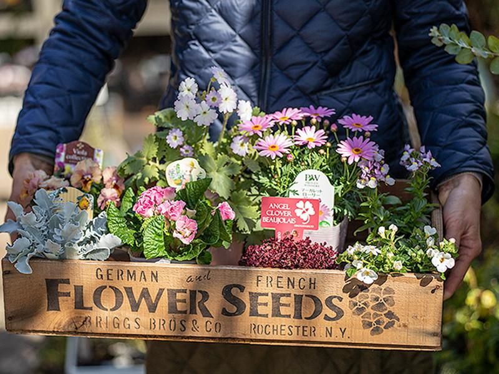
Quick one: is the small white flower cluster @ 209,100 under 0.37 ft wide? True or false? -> true
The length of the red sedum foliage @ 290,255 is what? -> 0.3 ft
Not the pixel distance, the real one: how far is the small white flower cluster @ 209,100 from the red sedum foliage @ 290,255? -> 0.7 ft
